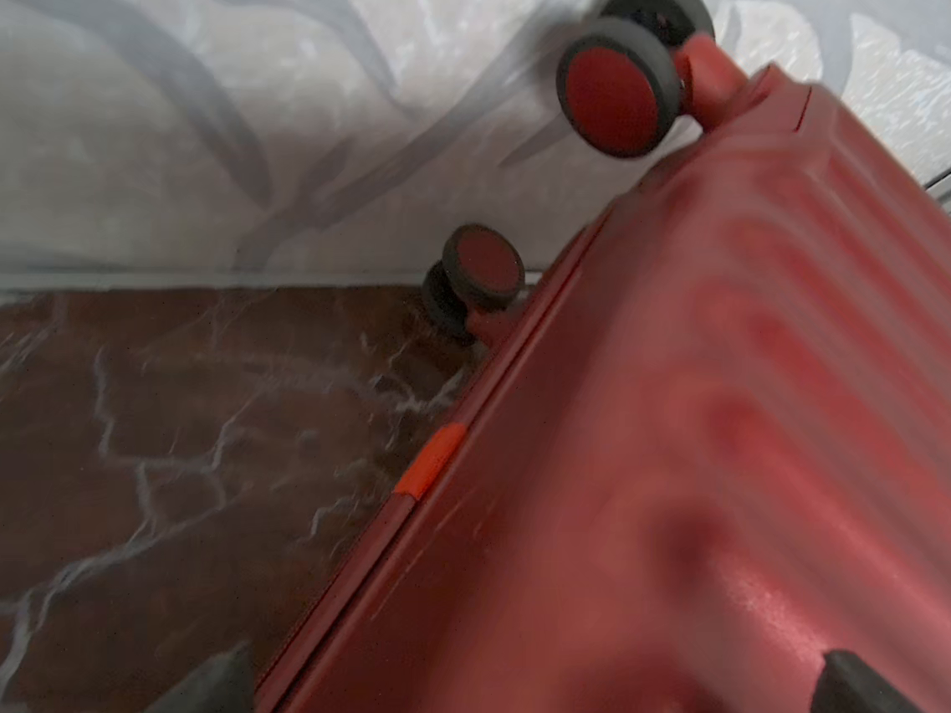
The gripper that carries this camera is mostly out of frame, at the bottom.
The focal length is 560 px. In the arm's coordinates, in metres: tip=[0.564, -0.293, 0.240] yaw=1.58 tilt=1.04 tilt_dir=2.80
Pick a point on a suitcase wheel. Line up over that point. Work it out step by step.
Suitcase wheel: at (655, 2)
Where the gripper would land: (291, 677)
Gap right in the image ≈ 0.070 m
Gap up in the image ≈ 0.250 m
Image right, in the arm's axes = (cos(yaw), sin(yaw)) = (cos(1.58), sin(1.58)) = (-0.009, 1.000)
Image up, in the arm's axes = (-sin(yaw), cos(yaw)) = (-1.000, -0.009)
Move = gap right × image right + gap up × image up = 0.070 × (-0.009, 1.000) + 0.250 × (-1.000, -0.009) = (-0.251, 0.068) m
New position = tip + move = (0.564, -0.293) + (-0.251, 0.068) = (0.313, -0.225) m
Distance to move = √((-0.251)² + 0.068²) = 0.260 m
Lined up before the move (within 0.02 m)? 0.260 ≥ 0.02, so no
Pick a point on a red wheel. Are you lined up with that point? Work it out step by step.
Red wheel: at (616, 68)
Where the gripper would land: (291, 677)
Gap right in the image ≈ 0.055 m
Gap up in the image ≈ 0.213 m
Image right, in the arm's axes = (cos(yaw), sin(yaw)) = (cos(1.58), sin(1.58)) = (-0.009, 1.000)
Image up, in the arm's axes = (-sin(yaw), cos(yaw)) = (-1.000, -0.009)
Move = gap right × image right + gap up × image up = 0.055 × (-0.009, 1.000) + 0.213 × (-1.000, -0.009) = (-0.213, 0.053) m
New position = tip + move = (0.564, -0.293) + (-0.213, 0.053) = (0.351, -0.240) m
Distance to move = √((-0.213)² + 0.053²) = 0.219 m
Lined up (within 0.02 m)? 0.219 ≥ 0.02, so no
